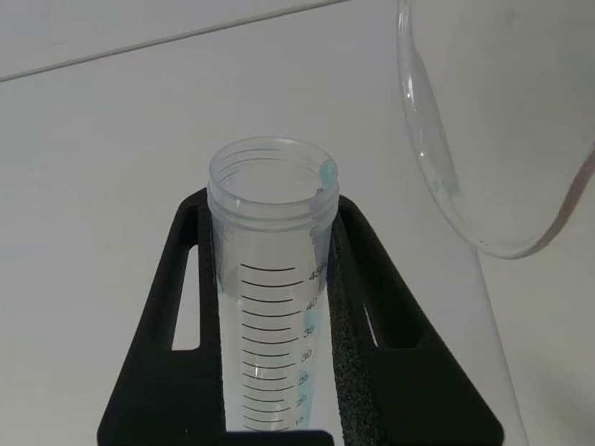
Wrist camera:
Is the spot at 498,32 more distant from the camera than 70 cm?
no

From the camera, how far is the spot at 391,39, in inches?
about 15.7 in

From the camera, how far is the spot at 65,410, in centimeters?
about 34.0 cm

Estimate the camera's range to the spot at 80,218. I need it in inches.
about 14.2 in

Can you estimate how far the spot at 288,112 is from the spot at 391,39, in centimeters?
about 10.6 cm

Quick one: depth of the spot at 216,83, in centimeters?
about 38.4 cm

